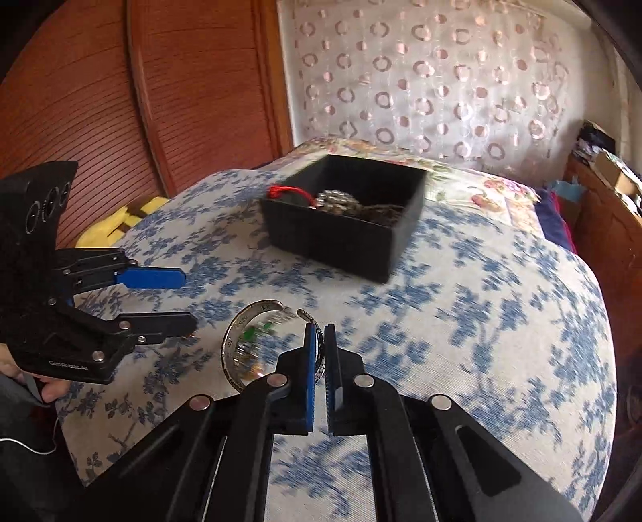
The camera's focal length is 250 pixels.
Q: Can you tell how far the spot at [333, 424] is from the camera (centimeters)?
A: 6.8 cm
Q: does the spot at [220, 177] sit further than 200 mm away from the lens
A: Yes
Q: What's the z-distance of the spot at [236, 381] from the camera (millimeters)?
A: 126 mm
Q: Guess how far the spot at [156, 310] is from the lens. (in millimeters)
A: 202 mm
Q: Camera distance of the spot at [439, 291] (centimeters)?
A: 18.9 cm
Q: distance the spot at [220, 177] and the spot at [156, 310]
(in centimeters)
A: 32.4 cm
